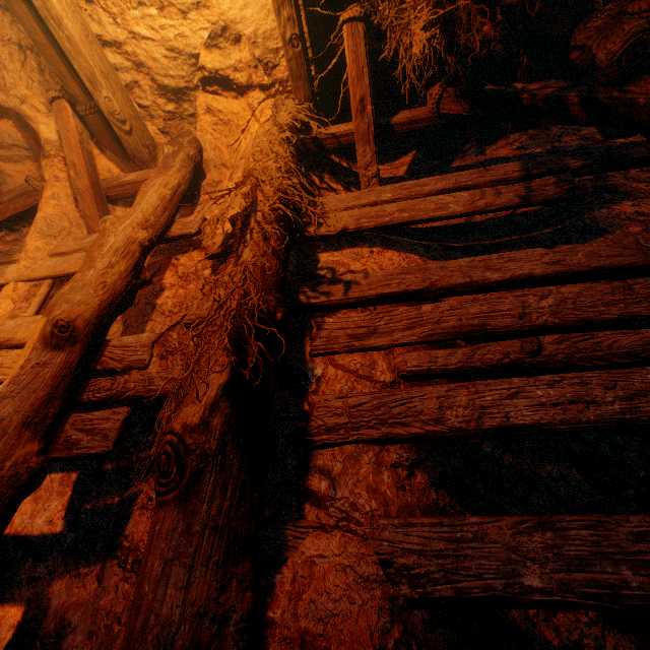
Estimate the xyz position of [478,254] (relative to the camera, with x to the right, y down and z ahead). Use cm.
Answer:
(118, -54, 248)

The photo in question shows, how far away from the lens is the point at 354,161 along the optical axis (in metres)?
3.35

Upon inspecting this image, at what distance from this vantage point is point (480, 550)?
1.08 metres

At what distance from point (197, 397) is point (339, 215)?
175 cm

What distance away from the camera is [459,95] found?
8.00ft

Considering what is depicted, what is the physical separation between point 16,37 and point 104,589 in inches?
164

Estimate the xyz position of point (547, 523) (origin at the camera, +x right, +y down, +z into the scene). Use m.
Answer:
(0.75, 0.66, 1.09)

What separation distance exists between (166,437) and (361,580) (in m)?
0.80

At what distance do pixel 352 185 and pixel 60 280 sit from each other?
2.83 m

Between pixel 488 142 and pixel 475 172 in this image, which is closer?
pixel 475 172

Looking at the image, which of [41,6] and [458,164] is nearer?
[41,6]

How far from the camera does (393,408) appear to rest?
1455 mm

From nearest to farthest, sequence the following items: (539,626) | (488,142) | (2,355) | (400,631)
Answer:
(400,631)
(539,626)
(2,355)
(488,142)

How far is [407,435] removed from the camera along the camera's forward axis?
1.38 m

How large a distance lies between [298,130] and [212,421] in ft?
9.17

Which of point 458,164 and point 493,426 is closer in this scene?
point 493,426

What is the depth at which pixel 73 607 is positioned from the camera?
1.50 m

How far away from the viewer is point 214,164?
3.45 m

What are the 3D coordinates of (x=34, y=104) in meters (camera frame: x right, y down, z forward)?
(-2.67, -2.03, 2.98)

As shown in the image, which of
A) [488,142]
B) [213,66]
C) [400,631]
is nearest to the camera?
[400,631]

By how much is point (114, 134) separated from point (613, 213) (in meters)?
4.36

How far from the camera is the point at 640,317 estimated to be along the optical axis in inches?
59.2

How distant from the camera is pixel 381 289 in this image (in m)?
1.90
